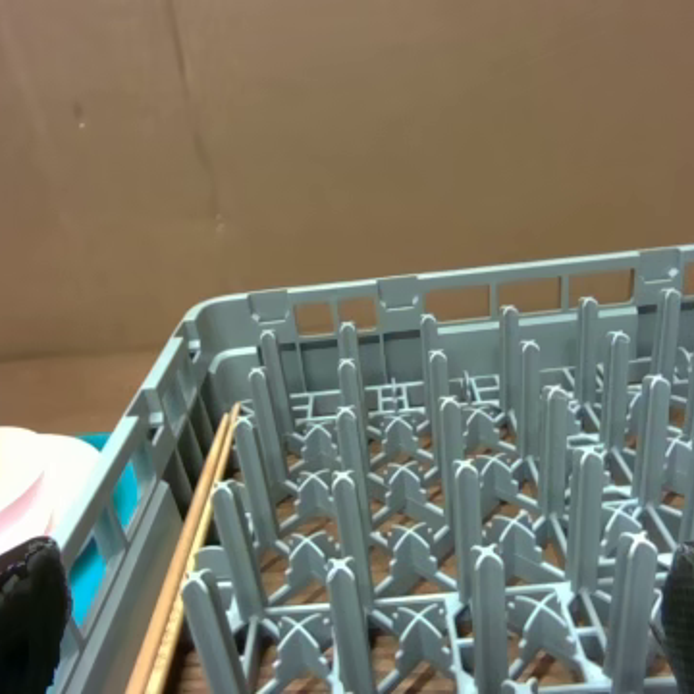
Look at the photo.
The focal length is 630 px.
Would you say the thin tan stick seen at column 147, row 656 sits to the right of the claw? (yes/no)
Answer:
No.
moving the gripper 54 mm forward: do the fingertips end up past the thin tan stick seen at column 147, row 656? (yes/no)
Answer:
No.
